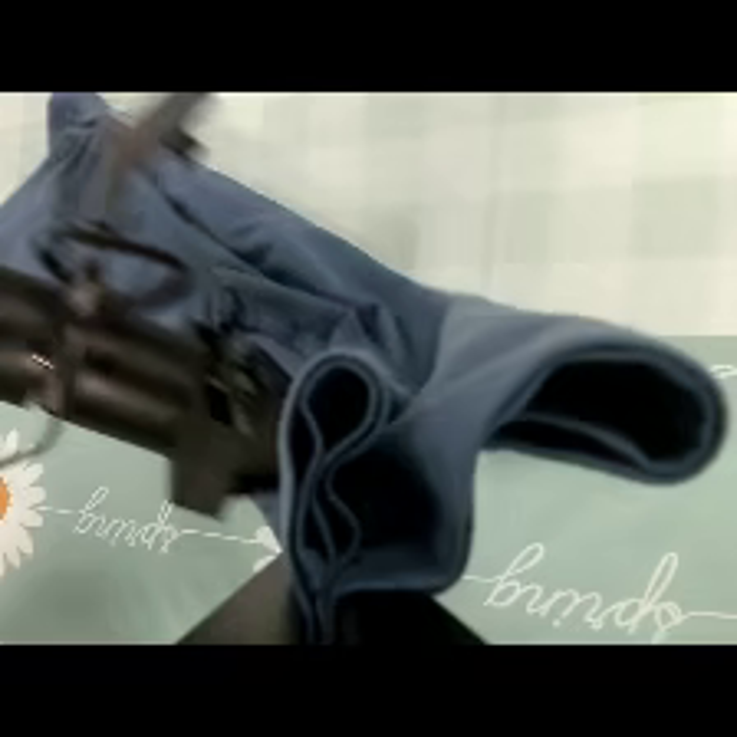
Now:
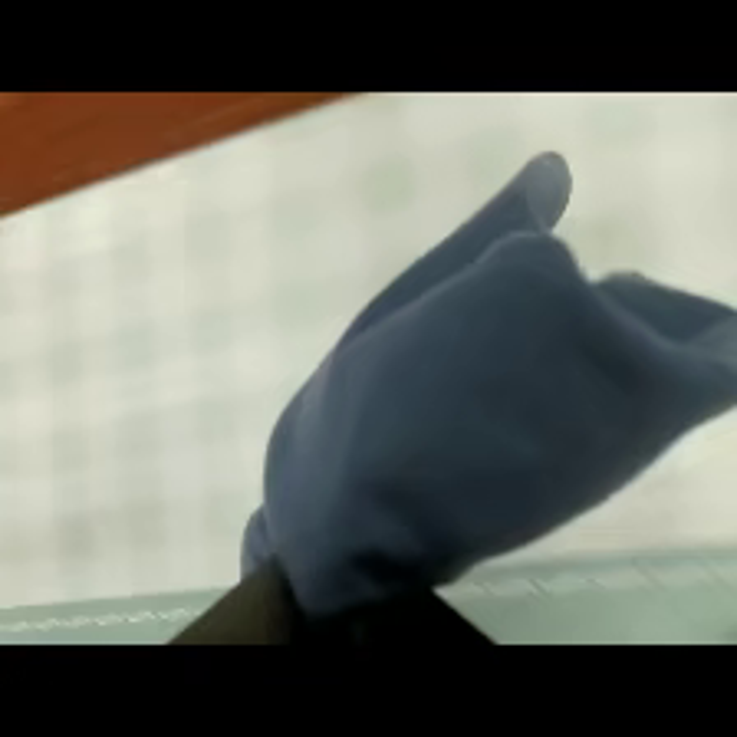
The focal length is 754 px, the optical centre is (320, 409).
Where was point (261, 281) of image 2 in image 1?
out of view
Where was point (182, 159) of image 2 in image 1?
out of view
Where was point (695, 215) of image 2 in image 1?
out of view
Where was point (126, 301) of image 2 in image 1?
out of view
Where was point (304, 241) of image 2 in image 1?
out of view
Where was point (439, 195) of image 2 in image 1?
out of view
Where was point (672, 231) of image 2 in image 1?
out of view
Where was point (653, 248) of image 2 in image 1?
out of view
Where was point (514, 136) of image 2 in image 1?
out of view
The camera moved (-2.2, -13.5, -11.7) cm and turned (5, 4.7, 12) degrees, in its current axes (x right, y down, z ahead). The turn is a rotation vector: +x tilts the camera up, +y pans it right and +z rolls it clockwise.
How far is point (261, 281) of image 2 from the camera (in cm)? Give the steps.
Match in image 1: out of view, so can't triangulate
Depth ≈ 60.4 cm
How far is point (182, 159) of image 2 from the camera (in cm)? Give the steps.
Match in image 1: out of view, so can't triangulate
Depth ≈ 64.0 cm
